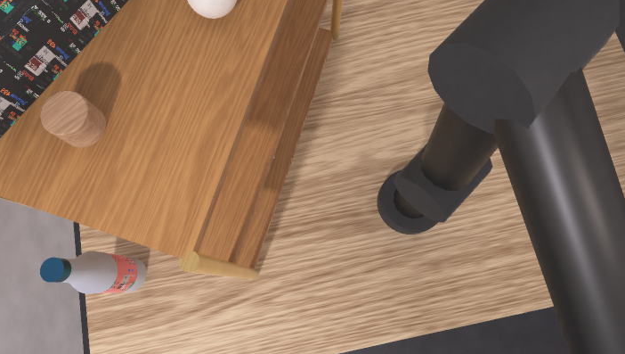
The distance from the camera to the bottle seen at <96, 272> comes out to 57 cm.
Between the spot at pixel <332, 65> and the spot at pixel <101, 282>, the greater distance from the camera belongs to the spot at pixel <332, 65>.
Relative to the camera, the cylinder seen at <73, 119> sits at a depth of 33 cm.
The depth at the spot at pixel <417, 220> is 72 cm.
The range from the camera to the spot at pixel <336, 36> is 83 cm.
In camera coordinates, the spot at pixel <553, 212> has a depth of 30 cm.
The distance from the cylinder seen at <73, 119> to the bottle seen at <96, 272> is 32 cm.
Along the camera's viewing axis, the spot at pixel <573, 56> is 28 cm out.
